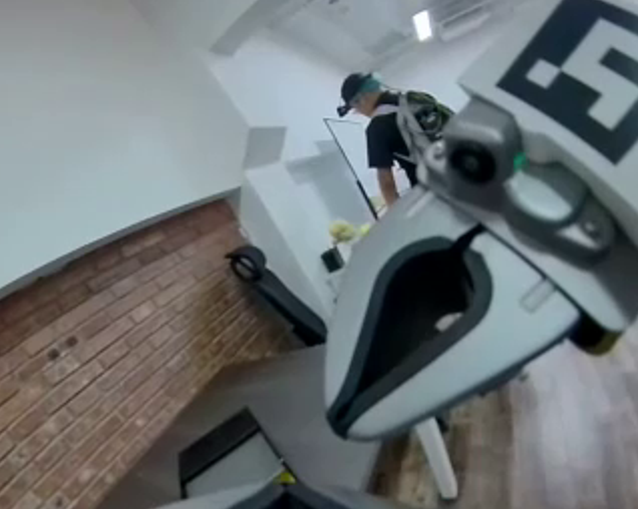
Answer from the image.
Question: How long would a straight line from the point at (251, 475) to the black lid at (219, 449) be?
A. 12.2 cm B. 7.5 cm
Answer: A

Question: Let me know the depth of the black lid at (219, 449).
A. 49.4 cm B. 108.1 cm C. 236.7 cm
Answer: A

Question: please estimate depth for the point at (107, 271)
A. 36.2 cm B. 58.3 cm C. 93.8 cm D. 150.9 cm
Answer: C

Question: Quick one: depth of the point at (261, 355)?
A. 200.9 cm B. 138.6 cm
Answer: B

